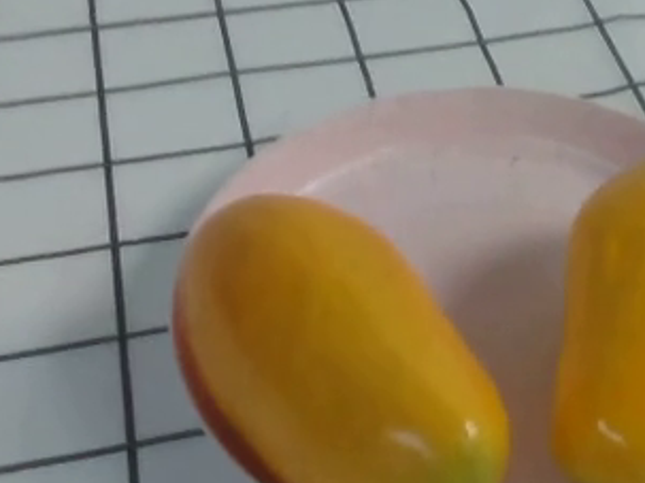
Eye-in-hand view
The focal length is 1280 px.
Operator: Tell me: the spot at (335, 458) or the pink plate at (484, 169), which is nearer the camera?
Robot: The spot at (335, 458).
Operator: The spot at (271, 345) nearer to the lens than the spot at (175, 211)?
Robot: Yes.
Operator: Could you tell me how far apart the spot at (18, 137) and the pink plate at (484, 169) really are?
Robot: Around 16.1 centimetres.
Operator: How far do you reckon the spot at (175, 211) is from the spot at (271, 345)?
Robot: Around 11.9 centimetres.
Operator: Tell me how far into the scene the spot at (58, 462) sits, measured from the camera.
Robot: Around 36.2 centimetres.
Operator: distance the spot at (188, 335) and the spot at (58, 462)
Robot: Around 5.1 centimetres.
